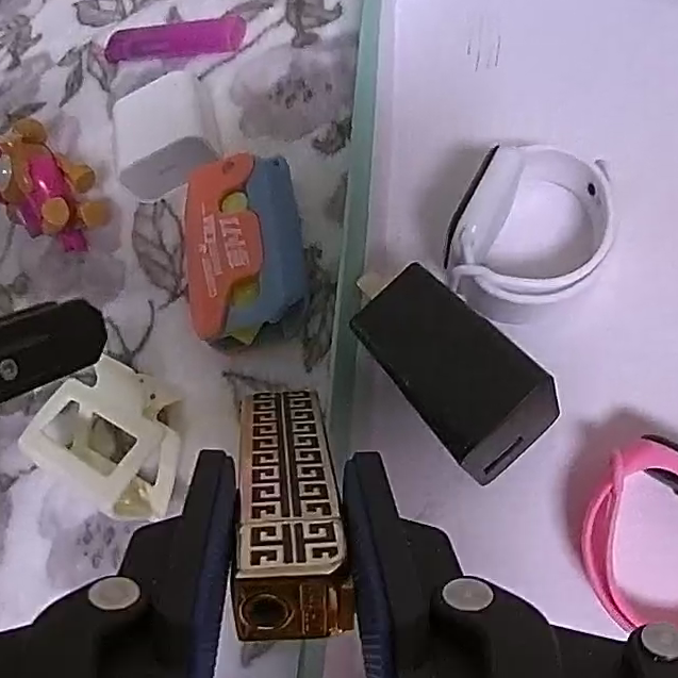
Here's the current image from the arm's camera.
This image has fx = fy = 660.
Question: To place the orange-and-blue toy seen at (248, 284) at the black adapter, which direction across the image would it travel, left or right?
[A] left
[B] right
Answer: B

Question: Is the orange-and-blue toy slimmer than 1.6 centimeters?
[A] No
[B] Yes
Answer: A

